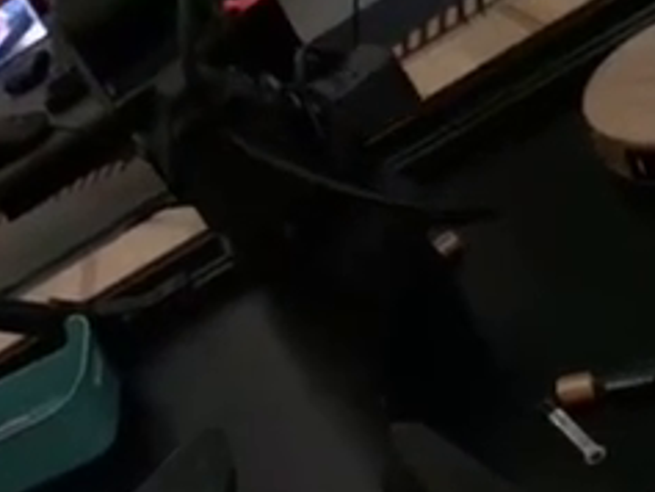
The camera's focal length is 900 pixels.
Using depth, how far is the point at (501, 239) from the point at (637, 194)? I need it in mm. Answer: 80 mm
What depth would a depth sensor at the camera report for the point at (34, 64)? I need it in mm. Answer: 1117 mm
closer to camera: the point at (501, 239) or the point at (567, 440)? Answer: the point at (567, 440)
is the point at (377, 369) closer than 830 mm to the camera
True or false? Answer: true
